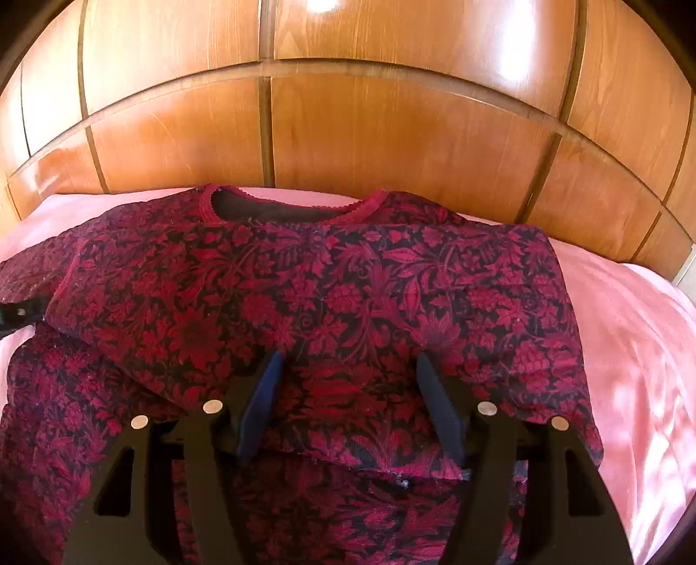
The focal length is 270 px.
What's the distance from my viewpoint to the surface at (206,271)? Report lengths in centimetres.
14.3 cm

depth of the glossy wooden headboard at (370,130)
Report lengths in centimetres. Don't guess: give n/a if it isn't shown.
27.3 cm

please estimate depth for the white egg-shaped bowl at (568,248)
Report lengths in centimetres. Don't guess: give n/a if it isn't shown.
n/a

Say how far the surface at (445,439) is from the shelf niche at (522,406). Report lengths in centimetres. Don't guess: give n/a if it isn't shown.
n/a

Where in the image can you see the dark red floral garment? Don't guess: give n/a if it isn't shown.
(329,305)

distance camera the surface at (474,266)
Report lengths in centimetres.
14.6 cm

